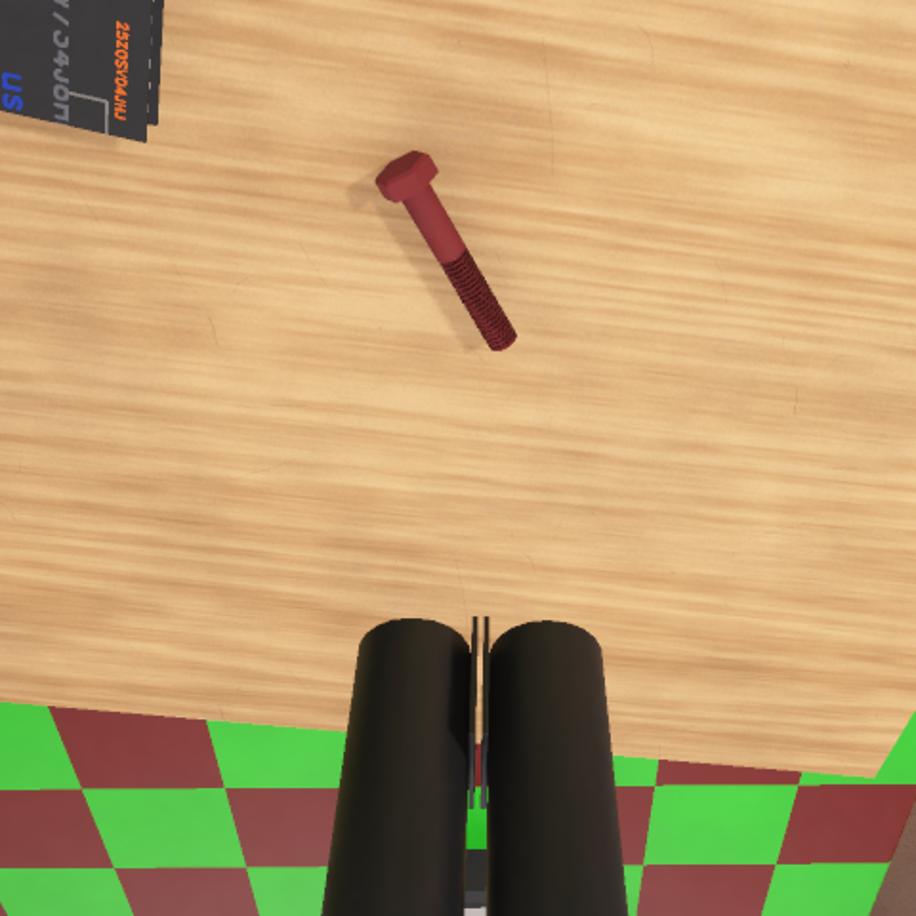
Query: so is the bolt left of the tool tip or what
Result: yep
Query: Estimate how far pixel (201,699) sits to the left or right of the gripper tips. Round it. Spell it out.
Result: ten centimetres left
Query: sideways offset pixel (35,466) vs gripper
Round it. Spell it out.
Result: thirteen centimetres left
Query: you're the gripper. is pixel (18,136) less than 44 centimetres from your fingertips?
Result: yep
